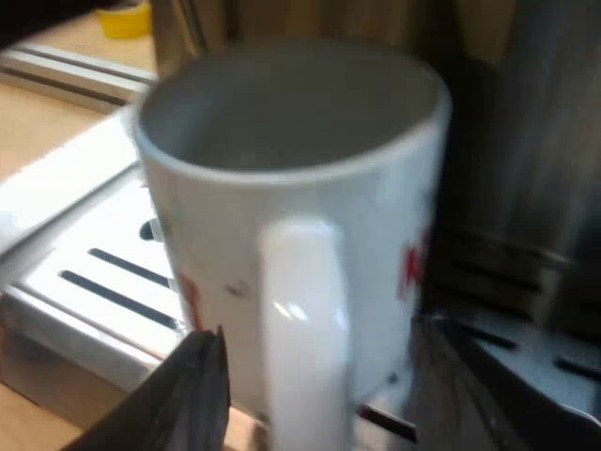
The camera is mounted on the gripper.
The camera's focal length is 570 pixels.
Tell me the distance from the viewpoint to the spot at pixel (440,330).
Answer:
About 10.9 cm.
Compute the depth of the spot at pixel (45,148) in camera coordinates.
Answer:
About 43.2 cm.
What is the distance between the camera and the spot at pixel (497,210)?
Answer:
About 23.6 cm.
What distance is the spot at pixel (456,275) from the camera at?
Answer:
About 23.1 cm.
